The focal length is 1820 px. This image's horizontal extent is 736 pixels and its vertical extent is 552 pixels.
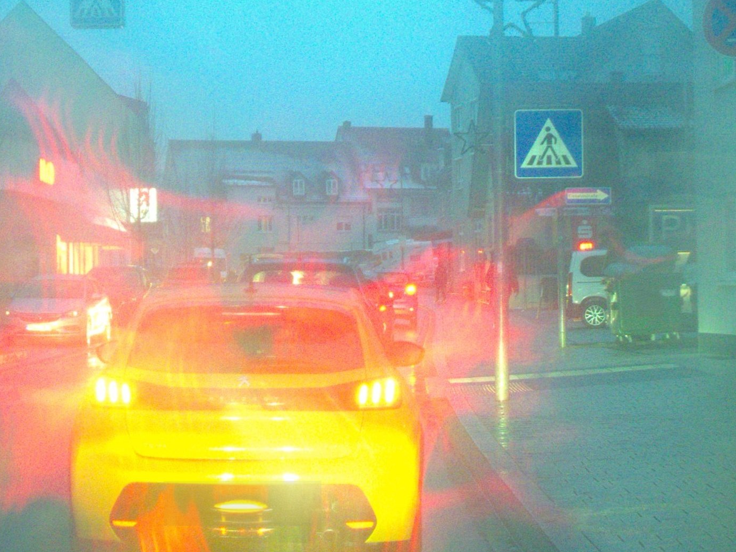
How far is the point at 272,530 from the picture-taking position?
8.11m

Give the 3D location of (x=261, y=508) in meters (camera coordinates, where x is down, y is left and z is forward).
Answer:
(1.03, 0.47, 8.11)

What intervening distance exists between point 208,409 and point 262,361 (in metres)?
0.33

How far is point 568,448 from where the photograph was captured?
15.2 meters

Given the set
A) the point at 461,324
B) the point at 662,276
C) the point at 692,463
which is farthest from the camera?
the point at 662,276

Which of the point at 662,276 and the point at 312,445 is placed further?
the point at 662,276

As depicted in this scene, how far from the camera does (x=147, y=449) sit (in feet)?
26.9

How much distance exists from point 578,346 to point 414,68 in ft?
43.6

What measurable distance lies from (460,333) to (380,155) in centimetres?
214

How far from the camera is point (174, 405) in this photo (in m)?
8.19

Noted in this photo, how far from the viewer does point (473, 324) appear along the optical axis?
1998 centimetres

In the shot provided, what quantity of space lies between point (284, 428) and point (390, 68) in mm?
11996

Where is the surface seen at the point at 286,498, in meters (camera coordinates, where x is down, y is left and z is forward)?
(0.99, 0.36, 8.13)

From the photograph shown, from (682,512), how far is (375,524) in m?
3.26

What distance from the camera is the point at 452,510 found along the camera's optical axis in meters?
8.13

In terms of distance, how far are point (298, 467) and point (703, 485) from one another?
4810 mm

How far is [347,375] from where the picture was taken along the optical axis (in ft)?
27.2

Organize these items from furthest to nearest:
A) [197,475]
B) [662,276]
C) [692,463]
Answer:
[662,276] → [692,463] → [197,475]

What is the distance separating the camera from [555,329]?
32285mm

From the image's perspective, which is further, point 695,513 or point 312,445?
point 695,513

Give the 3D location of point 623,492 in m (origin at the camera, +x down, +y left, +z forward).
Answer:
(1.41, -1.68, 12.01)

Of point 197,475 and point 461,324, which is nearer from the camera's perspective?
point 197,475

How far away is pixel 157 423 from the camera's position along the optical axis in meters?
8.18
